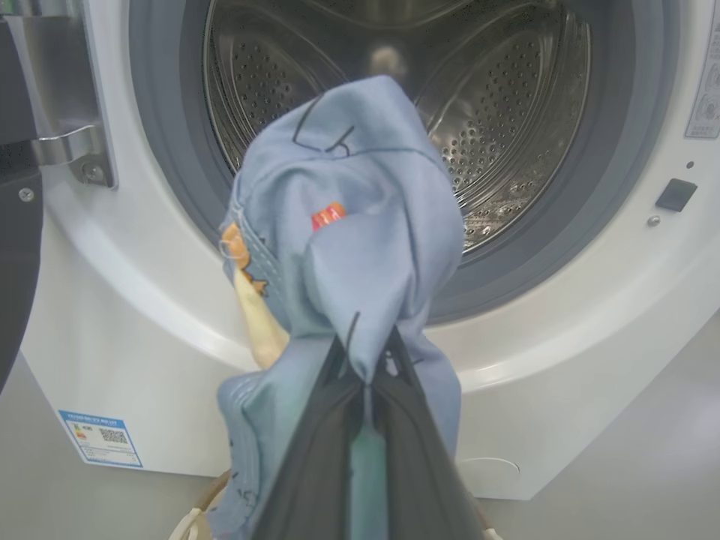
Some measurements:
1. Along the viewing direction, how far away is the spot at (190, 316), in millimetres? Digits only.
303
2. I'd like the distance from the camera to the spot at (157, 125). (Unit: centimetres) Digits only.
23.6
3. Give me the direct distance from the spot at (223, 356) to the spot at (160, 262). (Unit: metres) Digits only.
0.093
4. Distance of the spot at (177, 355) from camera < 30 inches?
Yes.
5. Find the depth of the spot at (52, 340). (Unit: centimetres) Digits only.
30.7
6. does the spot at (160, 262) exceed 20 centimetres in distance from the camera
Yes.
